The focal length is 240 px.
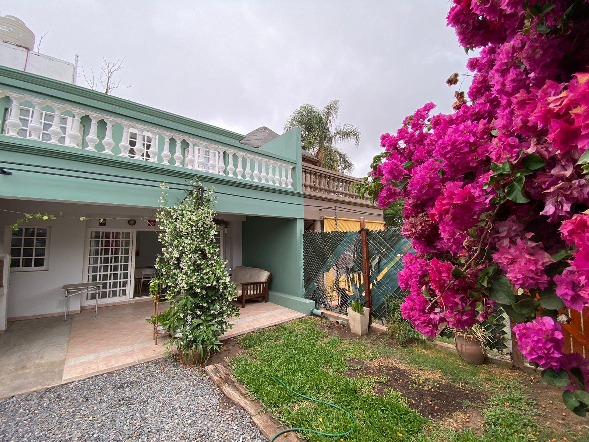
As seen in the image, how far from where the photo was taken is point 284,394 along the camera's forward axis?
8.89ft

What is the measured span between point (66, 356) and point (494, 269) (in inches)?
215

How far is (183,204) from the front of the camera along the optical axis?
3.95 metres

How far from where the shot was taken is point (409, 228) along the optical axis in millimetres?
1320

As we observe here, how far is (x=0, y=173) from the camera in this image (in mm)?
3105

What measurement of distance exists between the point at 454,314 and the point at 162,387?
3.47m

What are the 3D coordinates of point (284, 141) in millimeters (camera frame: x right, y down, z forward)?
(-288, -2265, 6879)

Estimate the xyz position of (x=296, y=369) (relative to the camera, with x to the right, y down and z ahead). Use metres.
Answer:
(0.02, 1.99, 3.24)

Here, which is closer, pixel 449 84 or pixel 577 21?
pixel 577 21

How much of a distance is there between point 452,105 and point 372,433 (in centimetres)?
265

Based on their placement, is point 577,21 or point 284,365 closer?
point 577,21

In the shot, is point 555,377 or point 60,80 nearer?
point 555,377

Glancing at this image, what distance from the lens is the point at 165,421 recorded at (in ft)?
8.01

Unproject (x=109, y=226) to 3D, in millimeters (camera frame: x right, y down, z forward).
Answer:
(-5231, 162, 6859)

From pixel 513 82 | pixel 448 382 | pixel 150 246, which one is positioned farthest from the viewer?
pixel 150 246

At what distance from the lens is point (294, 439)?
6.88 feet

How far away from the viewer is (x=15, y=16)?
675cm

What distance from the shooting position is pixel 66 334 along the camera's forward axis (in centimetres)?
459

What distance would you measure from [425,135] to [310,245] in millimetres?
4887

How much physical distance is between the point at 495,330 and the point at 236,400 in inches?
139

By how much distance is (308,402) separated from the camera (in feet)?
8.57

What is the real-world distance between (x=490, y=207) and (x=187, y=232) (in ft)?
12.0

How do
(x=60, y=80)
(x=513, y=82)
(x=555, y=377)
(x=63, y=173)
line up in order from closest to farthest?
(x=555, y=377) → (x=513, y=82) → (x=63, y=173) → (x=60, y=80)
